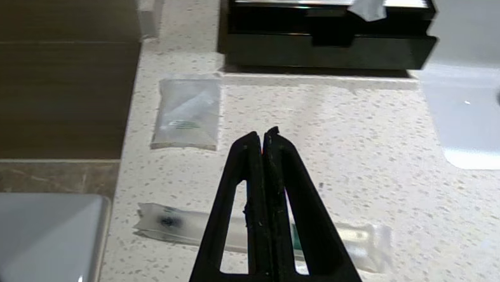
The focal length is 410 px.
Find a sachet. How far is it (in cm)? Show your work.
Pixel: (188, 113)
Opposite edges: (157, 111), (219, 115)
Apparent span = √((219 - 157)² + (115 - 111)²) = 62 px
Actual span ≈ 6.1 cm
Distance from the camera = focal length × actual span / apparent span = 410 × 6.1 / 62 = 40.3 cm
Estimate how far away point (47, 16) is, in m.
0.456
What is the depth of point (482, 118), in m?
0.609
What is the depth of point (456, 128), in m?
0.596
